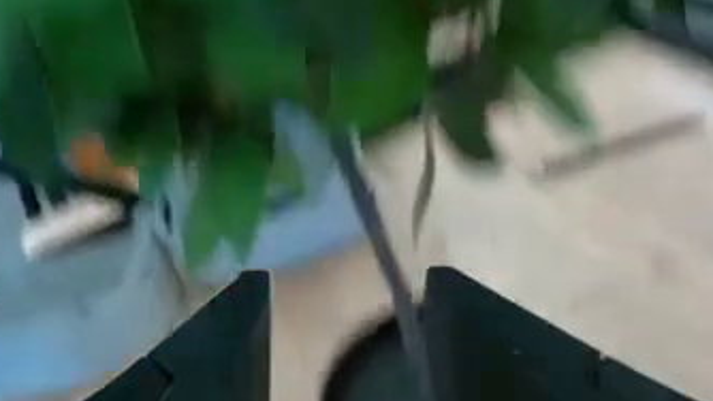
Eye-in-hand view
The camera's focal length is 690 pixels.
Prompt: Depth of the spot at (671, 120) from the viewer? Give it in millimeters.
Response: ~613 millimeters

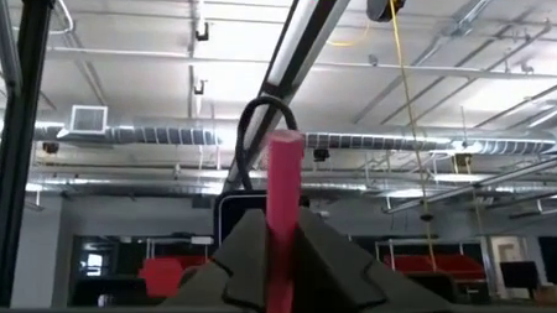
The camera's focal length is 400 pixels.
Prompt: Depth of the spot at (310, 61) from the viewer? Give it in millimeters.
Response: ~1921 millimeters

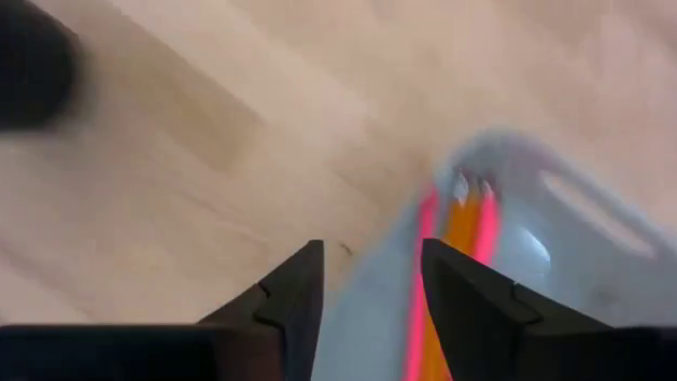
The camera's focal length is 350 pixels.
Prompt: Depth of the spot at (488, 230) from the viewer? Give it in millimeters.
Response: ~206 millimeters

